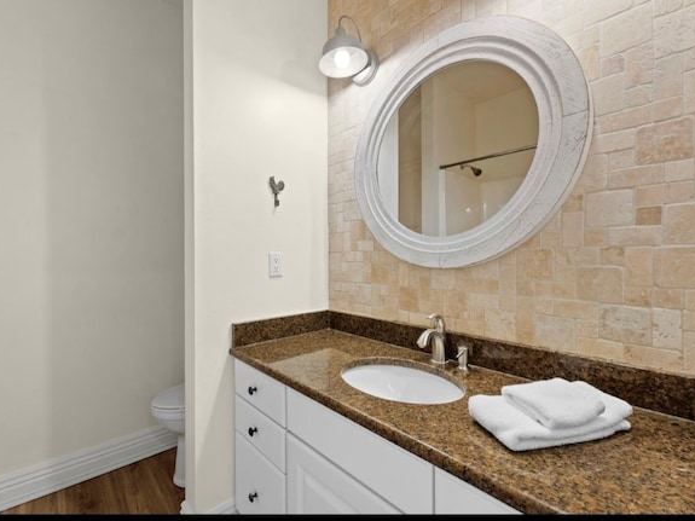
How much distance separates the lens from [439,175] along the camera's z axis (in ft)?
4.60

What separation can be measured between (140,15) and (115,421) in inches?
90.6

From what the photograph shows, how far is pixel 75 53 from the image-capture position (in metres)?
1.81

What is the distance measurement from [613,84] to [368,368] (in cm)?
113

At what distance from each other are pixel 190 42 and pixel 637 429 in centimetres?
183

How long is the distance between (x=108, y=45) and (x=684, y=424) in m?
2.80

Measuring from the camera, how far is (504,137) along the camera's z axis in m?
1.21

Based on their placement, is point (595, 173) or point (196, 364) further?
point (196, 364)

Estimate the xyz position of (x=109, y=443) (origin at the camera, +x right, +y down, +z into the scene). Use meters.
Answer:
(-1.30, 1.00, 1.92)

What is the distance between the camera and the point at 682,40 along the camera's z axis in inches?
35.2

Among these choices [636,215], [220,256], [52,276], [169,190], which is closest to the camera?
[636,215]

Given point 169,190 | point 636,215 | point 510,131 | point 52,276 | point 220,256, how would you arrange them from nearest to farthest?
1. point 636,215
2. point 510,131
3. point 220,256
4. point 52,276
5. point 169,190

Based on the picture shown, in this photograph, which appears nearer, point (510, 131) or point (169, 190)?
point (510, 131)

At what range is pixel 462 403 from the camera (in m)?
0.98

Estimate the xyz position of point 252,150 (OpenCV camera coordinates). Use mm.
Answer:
(-413, -474, 1540)

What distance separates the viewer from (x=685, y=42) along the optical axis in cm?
89

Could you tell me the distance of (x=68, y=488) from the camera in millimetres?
1752

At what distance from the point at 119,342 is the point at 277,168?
134 cm

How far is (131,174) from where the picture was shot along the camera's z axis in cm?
200

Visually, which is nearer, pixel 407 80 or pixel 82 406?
pixel 407 80

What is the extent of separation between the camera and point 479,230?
1252 millimetres

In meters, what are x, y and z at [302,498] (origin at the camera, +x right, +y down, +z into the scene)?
(-0.14, 0.74, 1.12)

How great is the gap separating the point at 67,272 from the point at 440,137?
1909 millimetres
